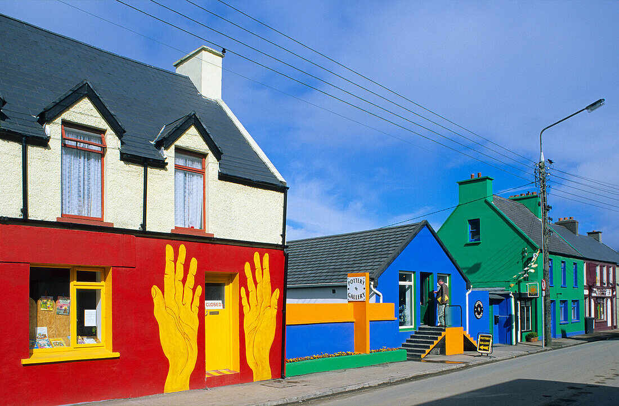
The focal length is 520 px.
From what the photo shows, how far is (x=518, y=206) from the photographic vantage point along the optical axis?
36906 mm

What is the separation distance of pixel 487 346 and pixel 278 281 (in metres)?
9.77

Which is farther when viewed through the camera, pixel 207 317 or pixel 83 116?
pixel 207 317

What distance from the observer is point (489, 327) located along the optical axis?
2502 centimetres

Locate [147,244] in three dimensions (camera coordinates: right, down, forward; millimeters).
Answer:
(-3557, 903, 11484)

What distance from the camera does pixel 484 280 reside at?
1309 inches

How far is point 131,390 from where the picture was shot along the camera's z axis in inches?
428

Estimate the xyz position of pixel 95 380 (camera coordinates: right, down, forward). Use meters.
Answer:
(-4.23, 3.50, 10.32)

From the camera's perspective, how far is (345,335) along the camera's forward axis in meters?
16.8

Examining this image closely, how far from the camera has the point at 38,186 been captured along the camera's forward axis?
9.97 m

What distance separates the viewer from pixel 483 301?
2395 centimetres

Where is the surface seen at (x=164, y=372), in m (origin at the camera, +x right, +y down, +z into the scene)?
(-3.19, 3.72, 11.48)

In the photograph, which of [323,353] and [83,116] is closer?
[83,116]

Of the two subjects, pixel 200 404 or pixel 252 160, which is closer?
pixel 200 404

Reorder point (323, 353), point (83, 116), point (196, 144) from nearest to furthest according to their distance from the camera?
point (83, 116) < point (196, 144) < point (323, 353)

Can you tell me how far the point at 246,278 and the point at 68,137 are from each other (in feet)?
17.7

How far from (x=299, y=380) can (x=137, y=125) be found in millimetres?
7568

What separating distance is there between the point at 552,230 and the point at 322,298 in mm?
25998

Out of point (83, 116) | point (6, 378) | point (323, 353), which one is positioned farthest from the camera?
point (323, 353)

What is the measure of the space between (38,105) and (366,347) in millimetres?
11797

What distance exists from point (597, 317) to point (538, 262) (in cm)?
1497

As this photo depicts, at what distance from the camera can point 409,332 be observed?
65.8 feet

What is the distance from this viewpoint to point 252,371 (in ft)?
43.5
